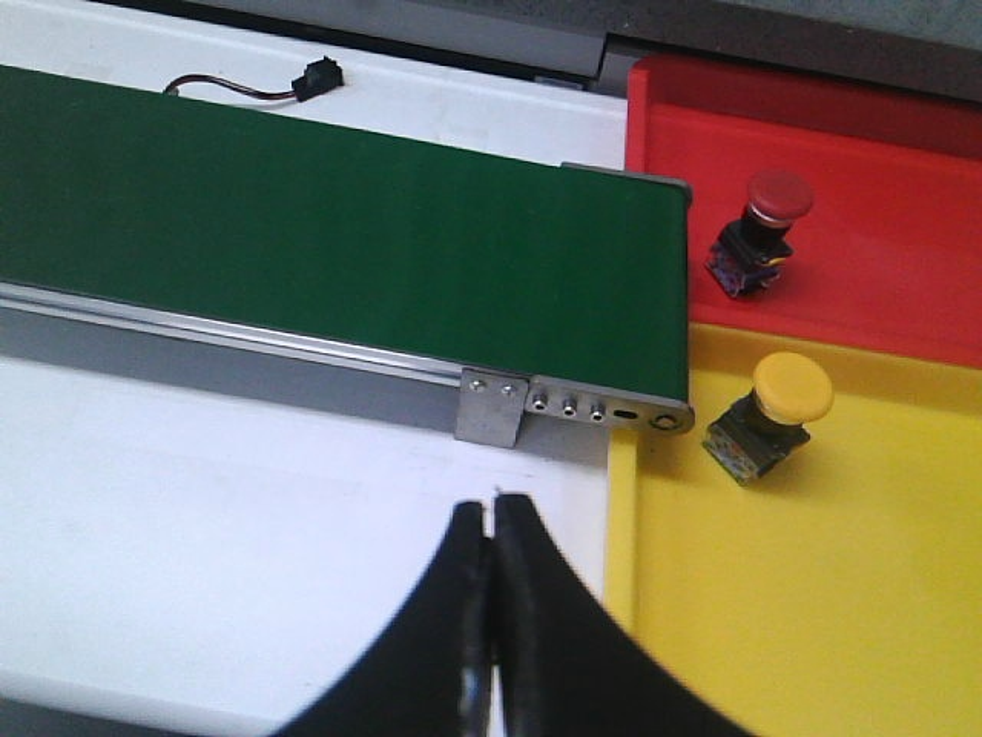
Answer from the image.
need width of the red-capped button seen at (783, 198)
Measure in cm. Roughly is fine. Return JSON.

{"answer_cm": 4}

